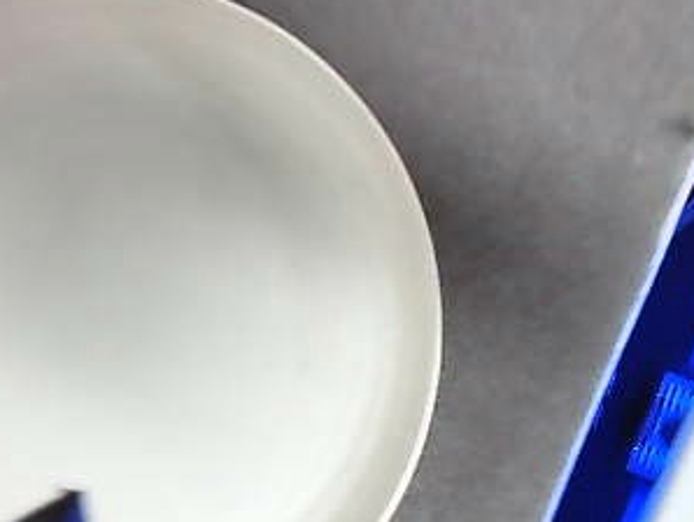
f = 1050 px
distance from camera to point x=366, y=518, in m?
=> 0.291 meters
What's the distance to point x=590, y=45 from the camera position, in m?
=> 0.298 meters
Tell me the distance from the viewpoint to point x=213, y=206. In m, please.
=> 0.309 meters
